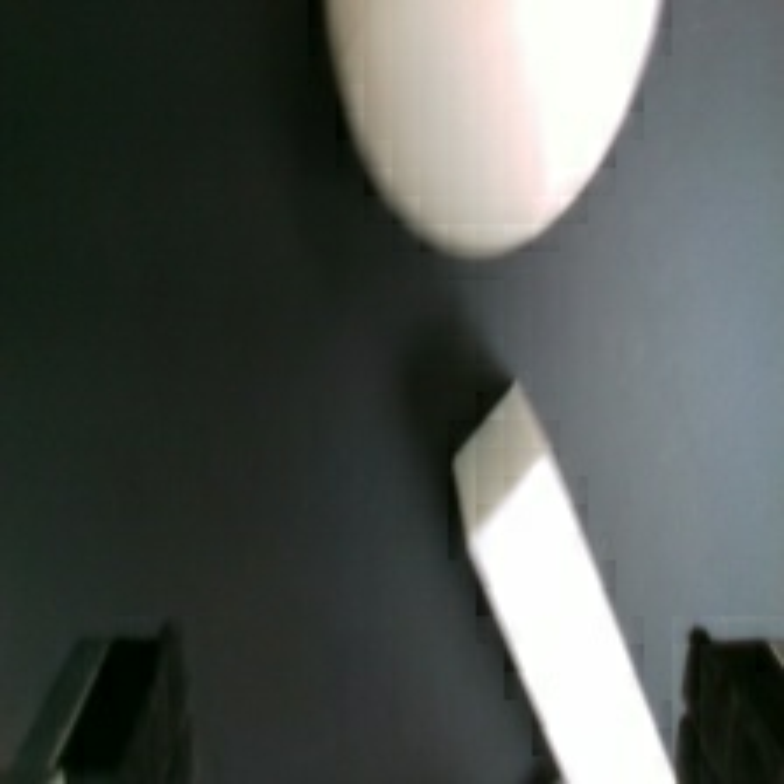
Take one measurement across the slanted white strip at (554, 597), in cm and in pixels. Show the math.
Physical size ≈ 2.3 cm
Edge pixels: (497, 620), (598, 581)
Apparent size = √((598 − 497)² + (620 − 581)²) = 108 px
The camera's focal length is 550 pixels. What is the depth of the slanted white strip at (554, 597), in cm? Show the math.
Depth = focal length × physical size / apparent size = 550 × 2.3 / 108 = 11.7 cm
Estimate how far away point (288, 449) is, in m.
0.150
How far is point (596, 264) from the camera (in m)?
0.144
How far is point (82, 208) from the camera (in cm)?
13.9
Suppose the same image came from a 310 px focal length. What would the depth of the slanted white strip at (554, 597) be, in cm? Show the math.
Depth = focal length × physical size / apparent size = 310 × 2.3 / 108 = 6.6 cm
